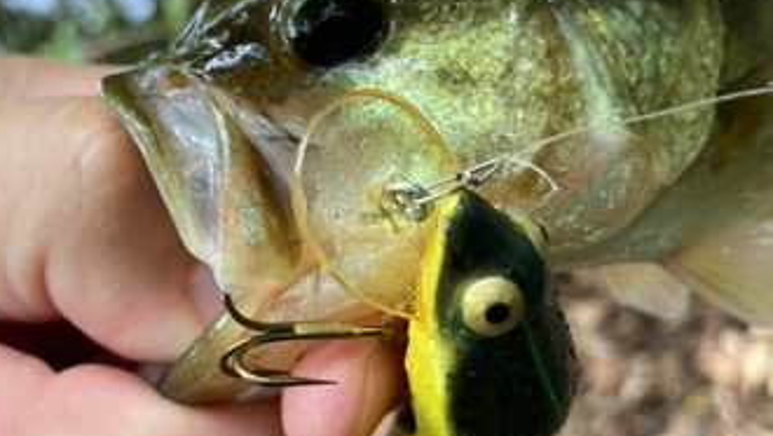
Report the depth value at the topwater frog lure at (446, 303).
A. 19.7 cm B. 11.5 cm
Answer: B
